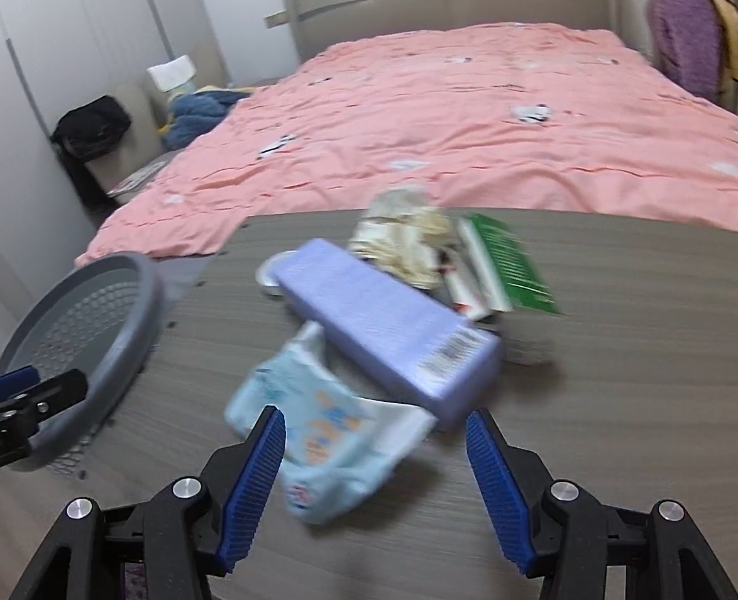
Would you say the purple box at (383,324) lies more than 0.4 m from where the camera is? no
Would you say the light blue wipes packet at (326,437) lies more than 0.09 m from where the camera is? yes
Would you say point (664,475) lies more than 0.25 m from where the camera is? no
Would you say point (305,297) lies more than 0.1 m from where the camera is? yes
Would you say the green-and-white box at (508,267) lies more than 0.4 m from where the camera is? no
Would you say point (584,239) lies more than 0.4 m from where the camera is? no
